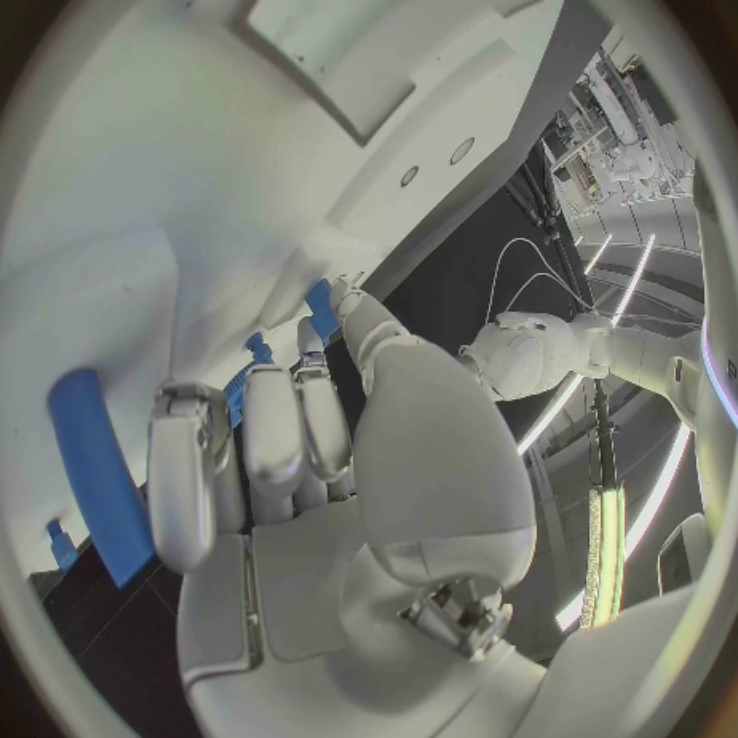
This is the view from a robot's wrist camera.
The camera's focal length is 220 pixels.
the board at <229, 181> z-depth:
4 cm
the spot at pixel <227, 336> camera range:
11 cm
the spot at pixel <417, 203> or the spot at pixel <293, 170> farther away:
the spot at pixel <417, 203>
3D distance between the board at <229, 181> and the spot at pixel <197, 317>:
5 cm
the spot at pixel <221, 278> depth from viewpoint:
7 cm
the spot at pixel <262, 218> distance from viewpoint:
7 cm
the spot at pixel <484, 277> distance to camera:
58 cm
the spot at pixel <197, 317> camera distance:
7 cm
